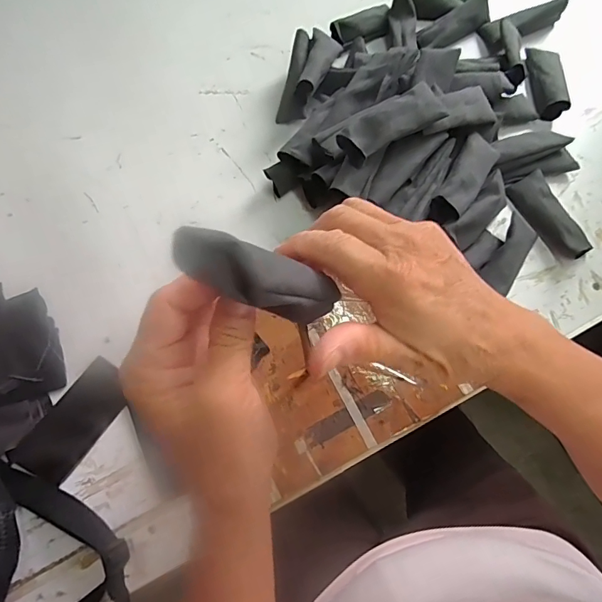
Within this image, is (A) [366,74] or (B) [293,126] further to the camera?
(B) [293,126]

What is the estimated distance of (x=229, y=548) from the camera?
7.89 inches

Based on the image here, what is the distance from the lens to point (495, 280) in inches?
16.99

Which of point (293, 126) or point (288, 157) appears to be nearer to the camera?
point (288, 157)

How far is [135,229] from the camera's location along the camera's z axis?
490 mm

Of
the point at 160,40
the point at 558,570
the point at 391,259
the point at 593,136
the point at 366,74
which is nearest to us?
the point at 391,259

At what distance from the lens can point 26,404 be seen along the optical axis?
0.42m

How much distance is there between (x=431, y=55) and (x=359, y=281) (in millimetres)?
388

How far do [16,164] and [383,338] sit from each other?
0.54m

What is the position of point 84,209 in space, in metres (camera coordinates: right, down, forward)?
(-0.250, -0.105, 0.498)

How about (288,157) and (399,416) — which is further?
(288,157)

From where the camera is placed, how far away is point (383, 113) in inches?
15.50

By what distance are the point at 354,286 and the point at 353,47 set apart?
0.46 m

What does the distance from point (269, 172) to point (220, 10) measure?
31.6cm

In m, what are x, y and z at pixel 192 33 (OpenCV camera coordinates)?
(-0.149, -0.369, 0.596)

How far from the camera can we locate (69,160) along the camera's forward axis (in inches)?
20.49

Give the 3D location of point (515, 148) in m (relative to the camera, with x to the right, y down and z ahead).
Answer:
(0.232, -0.165, 0.469)

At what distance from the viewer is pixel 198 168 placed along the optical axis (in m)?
0.52

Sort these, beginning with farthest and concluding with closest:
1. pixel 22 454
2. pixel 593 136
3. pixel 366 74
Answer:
pixel 593 136 → pixel 366 74 → pixel 22 454

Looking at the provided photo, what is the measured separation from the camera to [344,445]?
395mm

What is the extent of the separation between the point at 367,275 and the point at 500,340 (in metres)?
0.07

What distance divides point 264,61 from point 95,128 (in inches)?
9.18

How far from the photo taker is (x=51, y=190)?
50.6 cm
